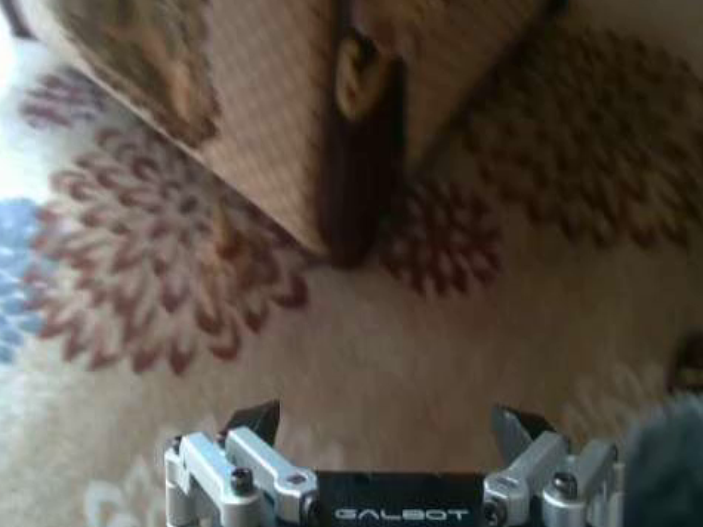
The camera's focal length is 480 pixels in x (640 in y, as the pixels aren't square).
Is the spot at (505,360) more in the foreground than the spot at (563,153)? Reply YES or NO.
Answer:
YES
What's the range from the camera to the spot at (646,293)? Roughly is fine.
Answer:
Approx. 69 centimetres
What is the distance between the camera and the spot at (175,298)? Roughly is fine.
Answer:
Approx. 73 centimetres
